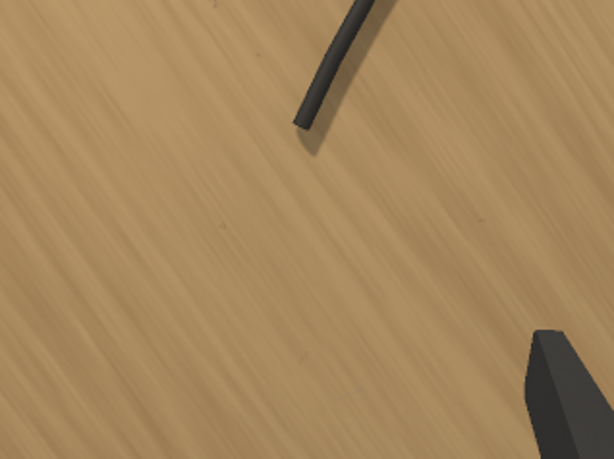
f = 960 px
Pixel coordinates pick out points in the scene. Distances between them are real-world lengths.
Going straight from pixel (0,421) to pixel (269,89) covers 15.4 centimeters.
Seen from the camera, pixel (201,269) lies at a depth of 35.7 centimeters.
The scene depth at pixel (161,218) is 35.5 centimeters.
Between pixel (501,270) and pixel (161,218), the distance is 12.9 centimeters.
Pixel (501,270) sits 36.5 centimeters from the camera.
